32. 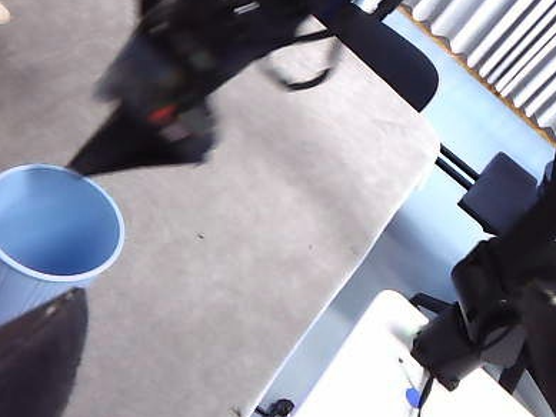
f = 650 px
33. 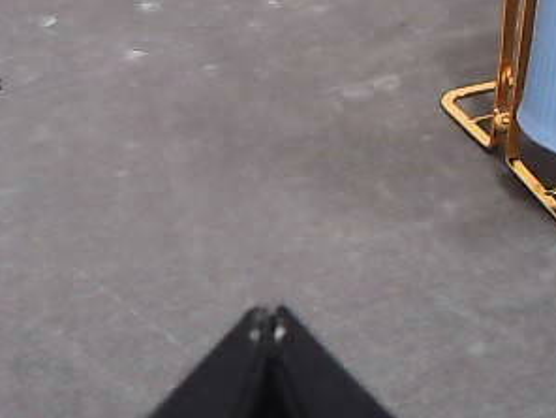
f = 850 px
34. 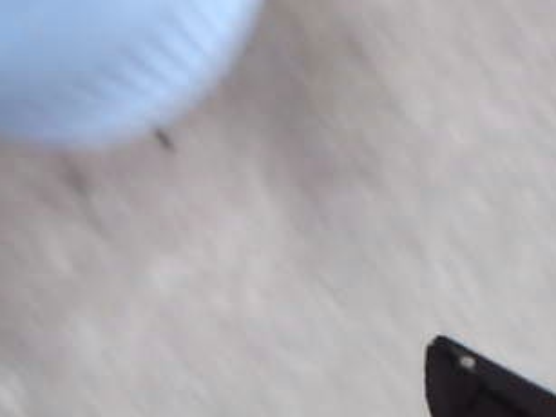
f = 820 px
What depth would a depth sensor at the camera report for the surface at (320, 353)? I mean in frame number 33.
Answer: 0.115 m
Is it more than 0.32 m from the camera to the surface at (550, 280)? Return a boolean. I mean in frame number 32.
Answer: True
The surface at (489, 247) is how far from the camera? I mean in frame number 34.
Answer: 0.234 m
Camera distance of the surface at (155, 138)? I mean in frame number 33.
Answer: 0.410 m
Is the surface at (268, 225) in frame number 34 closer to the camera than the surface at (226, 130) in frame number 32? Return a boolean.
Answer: True
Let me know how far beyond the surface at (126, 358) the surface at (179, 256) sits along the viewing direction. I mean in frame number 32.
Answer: 0.084 m
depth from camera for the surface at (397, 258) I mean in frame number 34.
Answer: 0.227 m
